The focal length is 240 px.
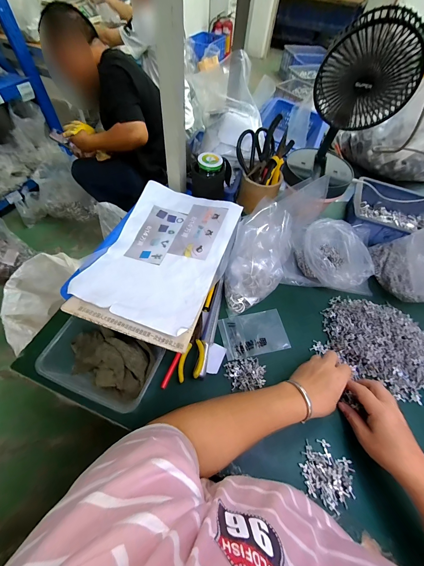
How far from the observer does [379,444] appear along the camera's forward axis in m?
0.320

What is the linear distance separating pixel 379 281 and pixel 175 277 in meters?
0.451

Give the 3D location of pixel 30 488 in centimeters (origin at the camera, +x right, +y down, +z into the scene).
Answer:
(-66.2, 74.9, 86.6)

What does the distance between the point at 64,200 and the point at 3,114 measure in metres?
0.656

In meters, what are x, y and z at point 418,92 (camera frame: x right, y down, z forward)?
(0.595, -0.550, 0.685)

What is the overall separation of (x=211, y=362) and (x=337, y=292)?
1.023 ft

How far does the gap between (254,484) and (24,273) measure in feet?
2.618

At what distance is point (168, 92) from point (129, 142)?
27.60 inches

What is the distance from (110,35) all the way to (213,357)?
1894mm

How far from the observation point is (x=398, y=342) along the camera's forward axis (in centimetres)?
41.7

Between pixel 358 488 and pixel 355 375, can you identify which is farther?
pixel 355 375

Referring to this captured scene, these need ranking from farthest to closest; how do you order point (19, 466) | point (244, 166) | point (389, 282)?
point (19, 466), point (244, 166), point (389, 282)

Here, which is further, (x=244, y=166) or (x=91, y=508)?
(x=244, y=166)

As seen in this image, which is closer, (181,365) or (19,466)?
(181,365)

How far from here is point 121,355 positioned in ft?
1.173

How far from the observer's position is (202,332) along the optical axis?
43.4cm

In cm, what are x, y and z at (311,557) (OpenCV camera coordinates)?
(8.2, 22.5, 19.5)

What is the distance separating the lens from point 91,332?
1.347 feet

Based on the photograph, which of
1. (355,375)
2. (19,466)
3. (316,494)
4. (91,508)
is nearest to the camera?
(91,508)

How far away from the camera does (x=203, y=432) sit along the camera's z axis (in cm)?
27.7

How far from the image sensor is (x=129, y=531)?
0.391 feet

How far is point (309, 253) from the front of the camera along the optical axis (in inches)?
19.61

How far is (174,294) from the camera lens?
0.382m
